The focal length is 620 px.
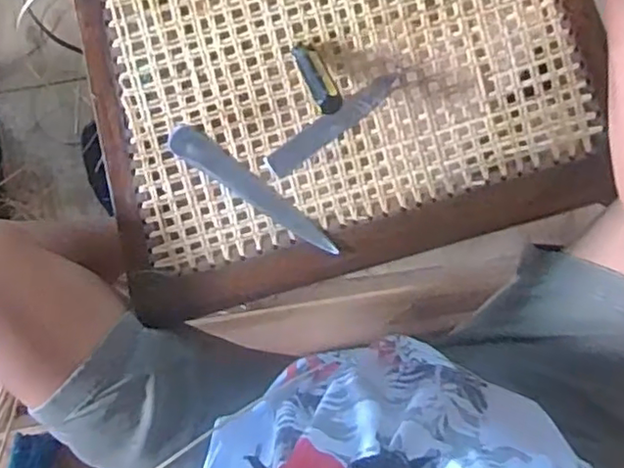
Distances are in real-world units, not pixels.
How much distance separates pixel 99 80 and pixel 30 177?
0.534m

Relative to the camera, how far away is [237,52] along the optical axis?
0.557 metres

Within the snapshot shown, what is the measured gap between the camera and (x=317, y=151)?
1.841ft

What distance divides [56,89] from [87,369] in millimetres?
624

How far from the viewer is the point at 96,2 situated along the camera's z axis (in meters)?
0.558

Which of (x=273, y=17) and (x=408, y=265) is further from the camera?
(x=408, y=265)

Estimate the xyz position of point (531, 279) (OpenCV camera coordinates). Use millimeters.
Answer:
(208, 43, 592)

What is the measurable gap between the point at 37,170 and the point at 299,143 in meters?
0.631

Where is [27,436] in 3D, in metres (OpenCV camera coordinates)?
(-0.325, 0.231, 0.693)

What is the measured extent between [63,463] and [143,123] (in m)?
0.407

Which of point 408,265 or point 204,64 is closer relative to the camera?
point 204,64

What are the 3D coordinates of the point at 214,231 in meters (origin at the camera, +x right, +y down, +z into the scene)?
(-0.091, -0.002, 0.569)

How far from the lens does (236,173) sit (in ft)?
1.850

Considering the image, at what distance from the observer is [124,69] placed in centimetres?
56.1

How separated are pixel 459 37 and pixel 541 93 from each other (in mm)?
88

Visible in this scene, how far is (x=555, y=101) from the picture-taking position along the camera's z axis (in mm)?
552

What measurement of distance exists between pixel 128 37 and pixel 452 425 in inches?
16.96

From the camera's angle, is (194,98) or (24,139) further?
(24,139)

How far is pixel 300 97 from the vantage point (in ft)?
1.833

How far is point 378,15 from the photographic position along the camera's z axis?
1.816 ft

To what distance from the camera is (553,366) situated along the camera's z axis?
0.553m
